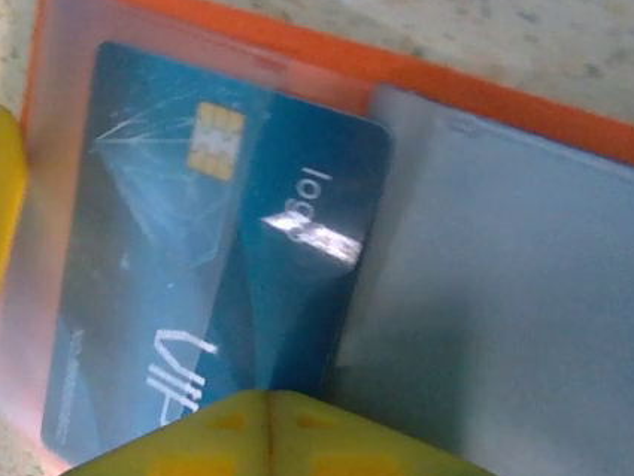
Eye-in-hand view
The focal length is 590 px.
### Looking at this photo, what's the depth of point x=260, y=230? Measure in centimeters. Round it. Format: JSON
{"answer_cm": 9}

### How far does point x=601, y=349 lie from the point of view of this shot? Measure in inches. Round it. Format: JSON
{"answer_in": 3}

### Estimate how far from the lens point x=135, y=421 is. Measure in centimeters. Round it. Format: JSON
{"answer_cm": 11}

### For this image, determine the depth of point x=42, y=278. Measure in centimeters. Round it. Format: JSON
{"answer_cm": 12}

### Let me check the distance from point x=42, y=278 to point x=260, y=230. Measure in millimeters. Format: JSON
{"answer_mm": 57}

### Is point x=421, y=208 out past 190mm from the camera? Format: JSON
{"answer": false}

